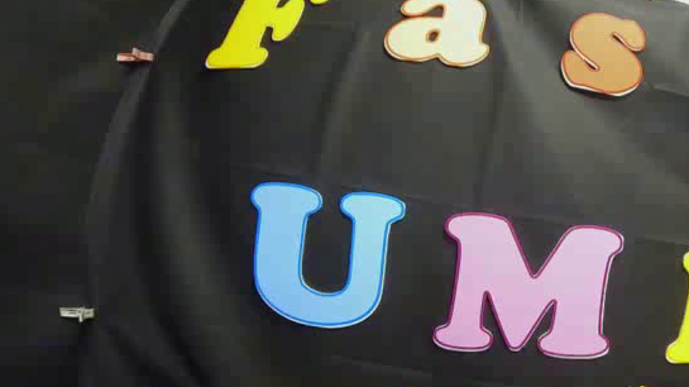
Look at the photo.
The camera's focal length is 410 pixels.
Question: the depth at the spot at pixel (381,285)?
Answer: About 83 cm from the camera.

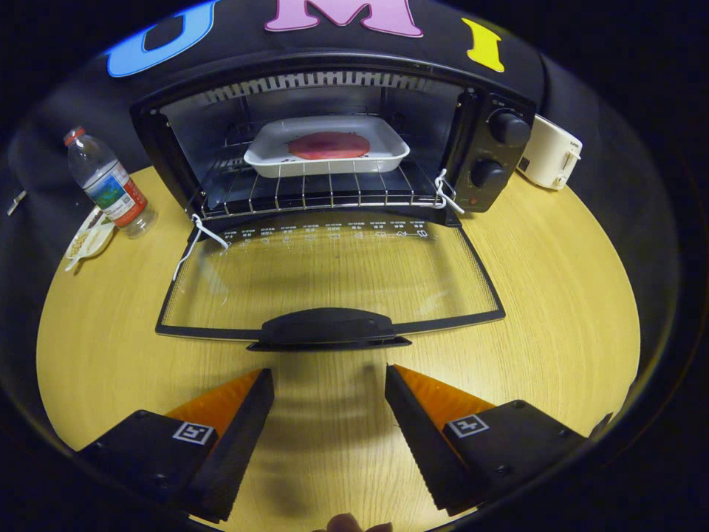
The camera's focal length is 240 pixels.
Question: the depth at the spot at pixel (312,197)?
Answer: About 22 cm from the camera.

